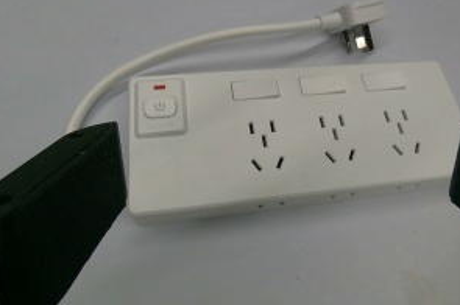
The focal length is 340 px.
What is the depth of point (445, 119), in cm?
22.1
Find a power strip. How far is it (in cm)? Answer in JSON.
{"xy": [261, 140], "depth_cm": 19.8}
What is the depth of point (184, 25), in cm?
25.9
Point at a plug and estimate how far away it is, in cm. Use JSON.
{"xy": [346, 22], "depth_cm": 24.5}
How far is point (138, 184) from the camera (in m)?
0.179
